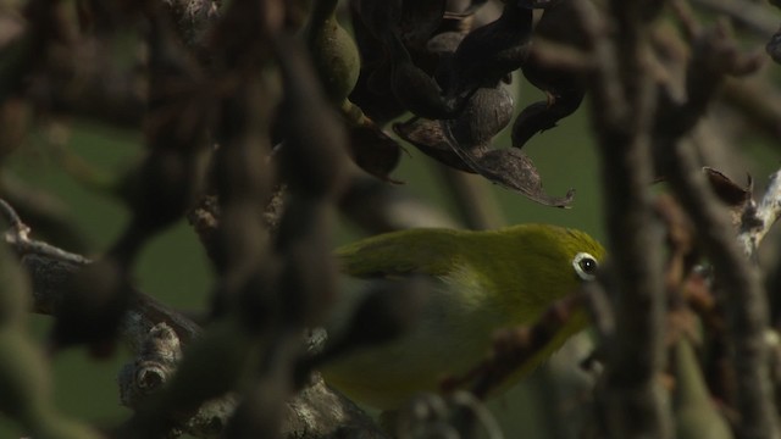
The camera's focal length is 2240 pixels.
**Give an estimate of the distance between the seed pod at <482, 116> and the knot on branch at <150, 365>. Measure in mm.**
roughly 107 millimeters

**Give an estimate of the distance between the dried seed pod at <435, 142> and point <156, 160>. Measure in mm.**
roughly 215 millimeters

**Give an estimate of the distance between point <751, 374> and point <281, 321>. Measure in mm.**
roughly 94 millimeters

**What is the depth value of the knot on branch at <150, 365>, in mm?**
578 millimeters.

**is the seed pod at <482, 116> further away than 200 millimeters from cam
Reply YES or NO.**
YES.

